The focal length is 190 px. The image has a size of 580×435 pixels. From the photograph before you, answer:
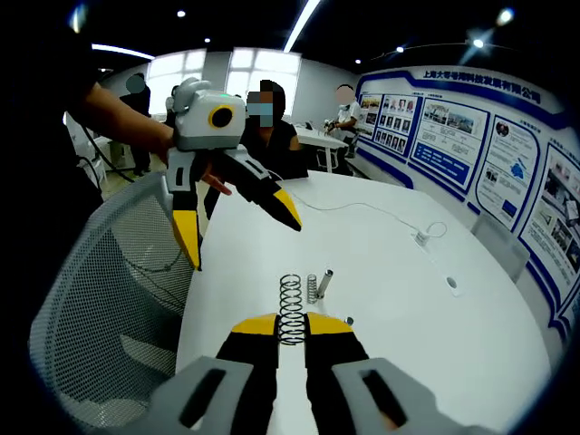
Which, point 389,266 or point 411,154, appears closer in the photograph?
point 389,266

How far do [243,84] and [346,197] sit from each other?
440.3 cm

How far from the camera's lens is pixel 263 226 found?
442mm

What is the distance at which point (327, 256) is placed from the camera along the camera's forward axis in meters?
0.390

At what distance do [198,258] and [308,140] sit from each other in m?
2.194

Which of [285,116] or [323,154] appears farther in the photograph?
[285,116]

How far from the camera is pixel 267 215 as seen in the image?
0.484 m

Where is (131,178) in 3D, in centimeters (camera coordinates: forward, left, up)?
(219.0, 260.0, 73.5)

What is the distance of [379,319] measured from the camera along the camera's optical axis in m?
0.271

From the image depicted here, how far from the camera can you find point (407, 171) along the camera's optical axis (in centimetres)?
251.9

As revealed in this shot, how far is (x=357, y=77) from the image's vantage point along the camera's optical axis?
3573 mm

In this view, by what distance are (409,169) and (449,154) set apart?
82.4 cm

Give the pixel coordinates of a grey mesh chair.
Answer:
[101,300]

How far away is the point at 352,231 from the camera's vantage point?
1.599 feet

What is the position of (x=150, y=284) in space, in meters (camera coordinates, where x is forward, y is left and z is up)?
(0.229, 0.224, -0.094)

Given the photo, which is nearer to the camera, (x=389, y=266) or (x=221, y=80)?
(x=389, y=266)

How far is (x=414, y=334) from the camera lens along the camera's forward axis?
24.2 cm

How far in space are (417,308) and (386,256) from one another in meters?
0.158
